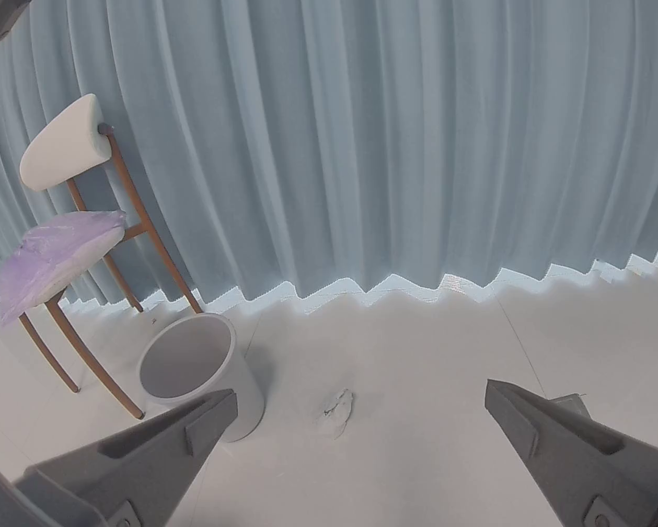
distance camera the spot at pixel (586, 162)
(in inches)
about 22.2 in
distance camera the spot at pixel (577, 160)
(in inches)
about 22.3 in
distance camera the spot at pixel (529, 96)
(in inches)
about 20.0 in
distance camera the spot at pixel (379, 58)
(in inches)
about 21.4 in
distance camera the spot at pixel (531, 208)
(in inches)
about 27.0 in
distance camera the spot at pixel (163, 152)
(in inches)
about 28.8 in
